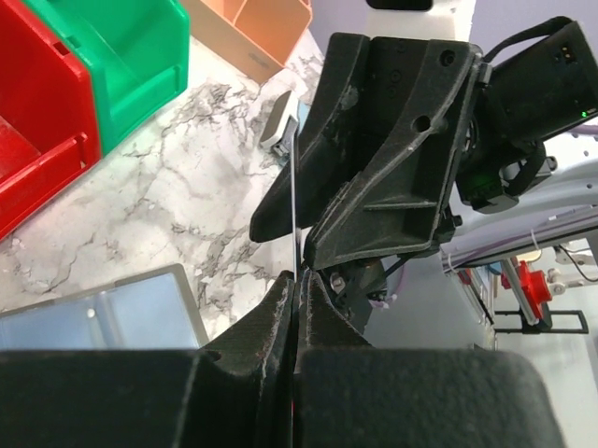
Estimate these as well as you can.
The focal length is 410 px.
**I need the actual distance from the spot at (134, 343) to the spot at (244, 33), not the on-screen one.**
15.0 inches.

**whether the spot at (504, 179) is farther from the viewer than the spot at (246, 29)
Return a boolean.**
False

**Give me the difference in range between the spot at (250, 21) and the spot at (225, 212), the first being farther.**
3.3 inches.

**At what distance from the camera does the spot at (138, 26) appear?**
13.0 inches.

